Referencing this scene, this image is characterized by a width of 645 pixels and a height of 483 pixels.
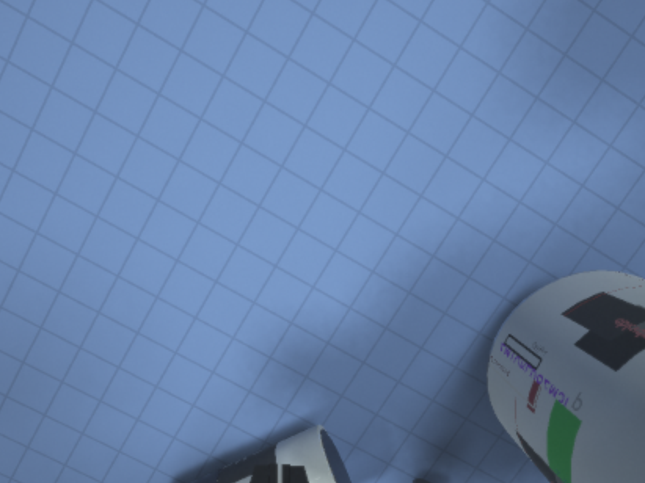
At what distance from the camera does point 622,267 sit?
0.444 feet

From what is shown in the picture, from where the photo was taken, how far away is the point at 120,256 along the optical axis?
0.12 meters

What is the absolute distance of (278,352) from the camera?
13.1 centimetres

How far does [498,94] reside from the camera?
0.409 ft

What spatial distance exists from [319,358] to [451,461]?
0.05 meters

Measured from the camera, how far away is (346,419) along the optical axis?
136 millimetres

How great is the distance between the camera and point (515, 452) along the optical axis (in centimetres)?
14.2

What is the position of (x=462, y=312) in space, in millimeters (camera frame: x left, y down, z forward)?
(-36, 19, 134)

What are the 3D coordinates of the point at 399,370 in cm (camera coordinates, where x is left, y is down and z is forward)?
(-2.0, 3.5, 13.5)

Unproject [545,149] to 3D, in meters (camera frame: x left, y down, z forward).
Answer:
(-0.054, -0.022, 0.128)

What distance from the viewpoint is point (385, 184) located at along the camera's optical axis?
12.6 centimetres

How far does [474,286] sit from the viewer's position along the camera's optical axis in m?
0.13

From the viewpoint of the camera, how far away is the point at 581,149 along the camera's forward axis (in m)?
0.13
